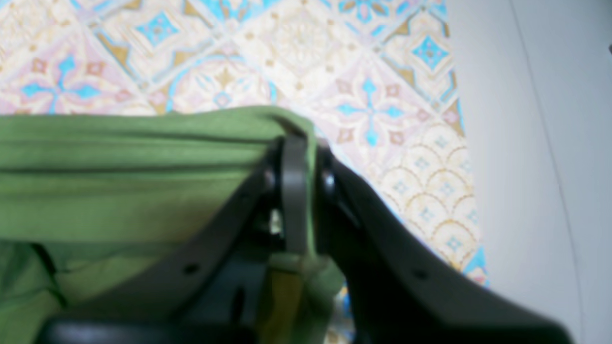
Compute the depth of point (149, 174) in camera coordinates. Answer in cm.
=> Approx. 17.2 cm
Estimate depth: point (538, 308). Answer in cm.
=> Approx. 19.9 cm
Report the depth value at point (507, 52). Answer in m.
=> Approx. 0.267 m
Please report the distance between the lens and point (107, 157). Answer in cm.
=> Approx. 16.7 cm
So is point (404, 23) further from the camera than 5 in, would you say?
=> Yes
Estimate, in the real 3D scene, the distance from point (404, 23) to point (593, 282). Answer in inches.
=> Approx. 10.5 in
